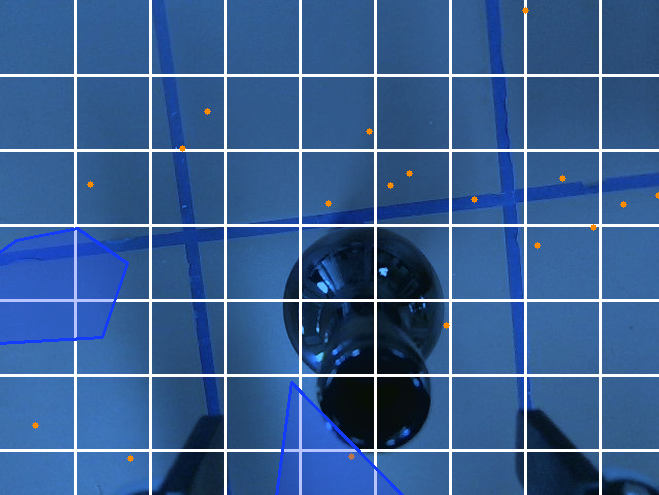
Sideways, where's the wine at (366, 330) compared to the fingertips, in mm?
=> 3 millimetres left.
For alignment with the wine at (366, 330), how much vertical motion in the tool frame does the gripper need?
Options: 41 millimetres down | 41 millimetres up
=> 41 millimetres up
